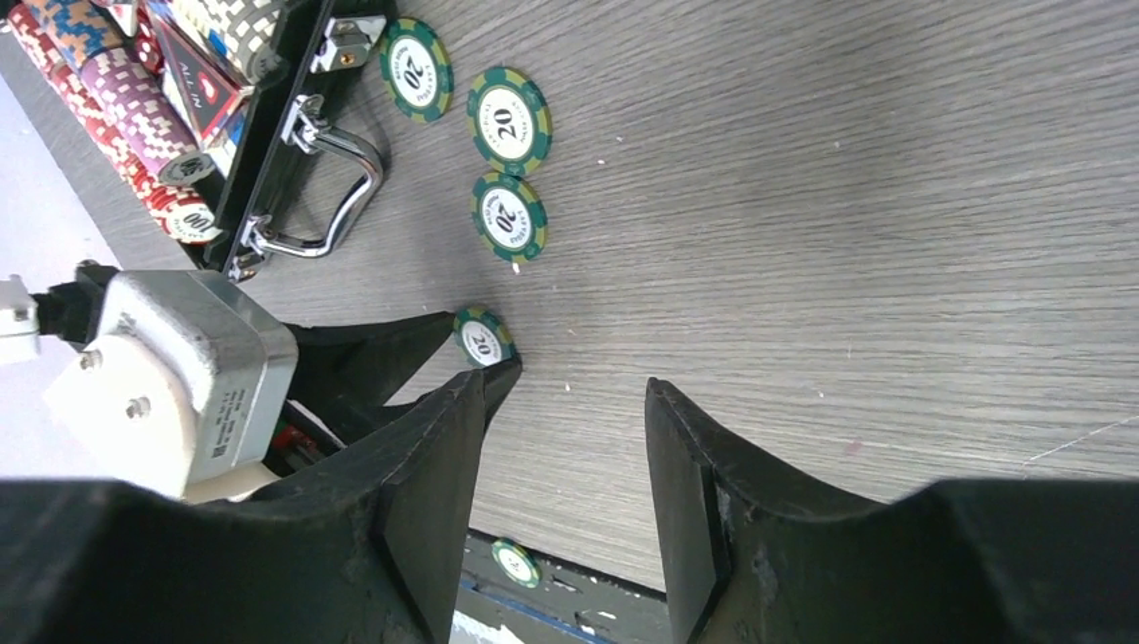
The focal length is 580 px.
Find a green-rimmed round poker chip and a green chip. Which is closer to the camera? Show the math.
Green-rimmed round poker chip: pixel (508, 213), depth: about 24.1 cm
Green chip: pixel (508, 110), depth: about 21.6 cm
Comparison: 21.6 < 24.1
Closer to the camera: green chip
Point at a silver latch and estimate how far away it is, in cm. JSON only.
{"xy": [349, 39], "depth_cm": 21.4}
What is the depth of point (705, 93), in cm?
17.4
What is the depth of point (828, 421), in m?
0.202
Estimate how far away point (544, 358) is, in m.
0.276
